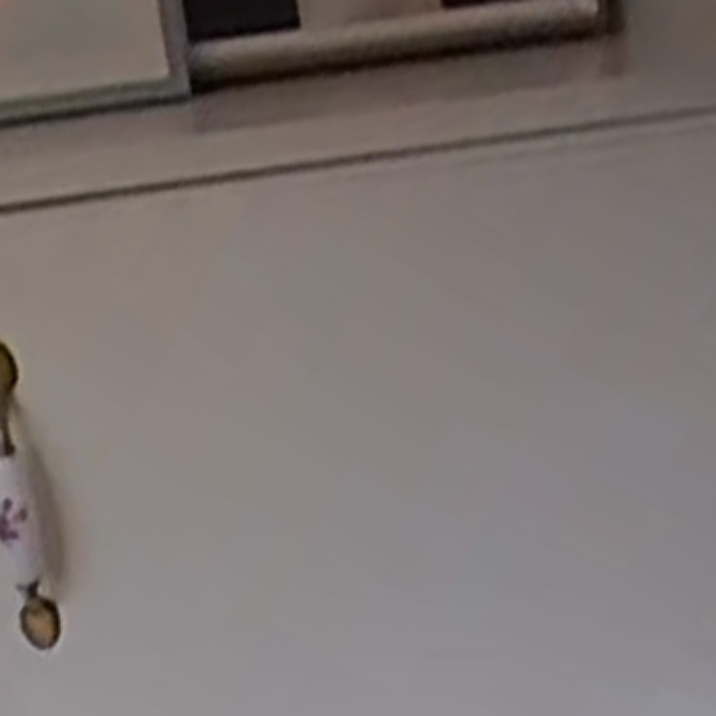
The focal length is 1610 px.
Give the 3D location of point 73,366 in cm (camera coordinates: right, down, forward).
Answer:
(-12.2, 0.3, 68.6)

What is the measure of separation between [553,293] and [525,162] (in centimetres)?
11.4

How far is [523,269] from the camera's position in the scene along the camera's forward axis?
0.800 metres

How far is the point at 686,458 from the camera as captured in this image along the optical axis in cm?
79.2

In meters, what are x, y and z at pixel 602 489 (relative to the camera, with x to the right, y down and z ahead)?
(0.122, 0.066, 0.811)

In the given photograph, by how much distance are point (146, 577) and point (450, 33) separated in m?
0.305

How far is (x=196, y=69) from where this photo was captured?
78.2 cm

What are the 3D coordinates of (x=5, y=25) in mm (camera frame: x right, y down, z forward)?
(-168, -159, 764)

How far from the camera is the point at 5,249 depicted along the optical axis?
25.90 inches

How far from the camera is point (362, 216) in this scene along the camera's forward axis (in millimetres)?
722

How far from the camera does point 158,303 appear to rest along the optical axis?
0.697 metres

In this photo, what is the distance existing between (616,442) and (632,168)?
0.137 m

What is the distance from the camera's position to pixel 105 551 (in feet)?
2.414

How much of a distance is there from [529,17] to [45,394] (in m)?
0.315

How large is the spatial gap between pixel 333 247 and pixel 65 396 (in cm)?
14.0

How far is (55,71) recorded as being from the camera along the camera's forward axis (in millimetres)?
774

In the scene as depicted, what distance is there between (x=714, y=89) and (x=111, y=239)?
0.280 meters

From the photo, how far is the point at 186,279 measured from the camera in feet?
2.293
